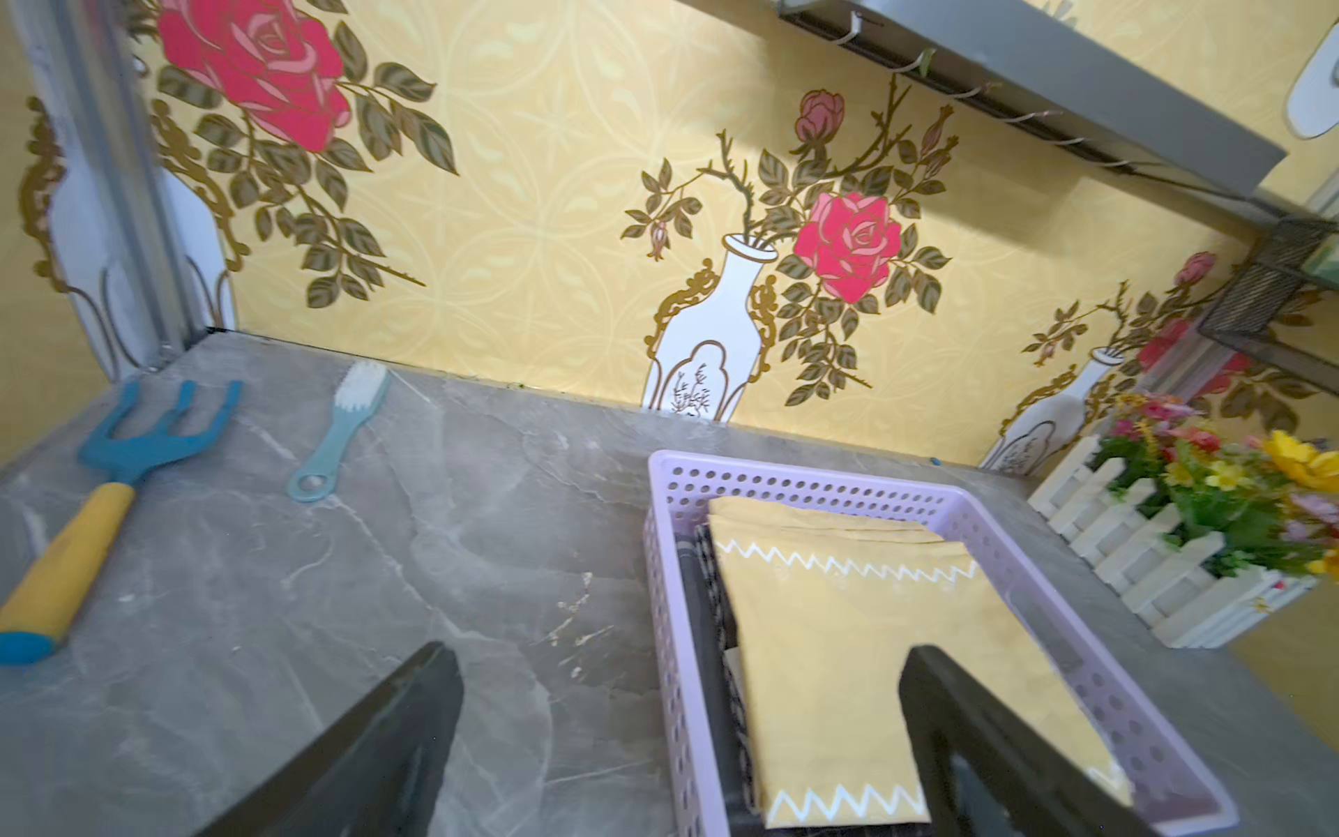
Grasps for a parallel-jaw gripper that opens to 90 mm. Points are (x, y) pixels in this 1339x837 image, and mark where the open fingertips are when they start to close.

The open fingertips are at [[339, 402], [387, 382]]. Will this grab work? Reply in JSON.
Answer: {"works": false, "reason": "too_narrow"}

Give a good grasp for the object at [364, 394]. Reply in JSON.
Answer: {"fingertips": [[333, 388], [394, 397]]}

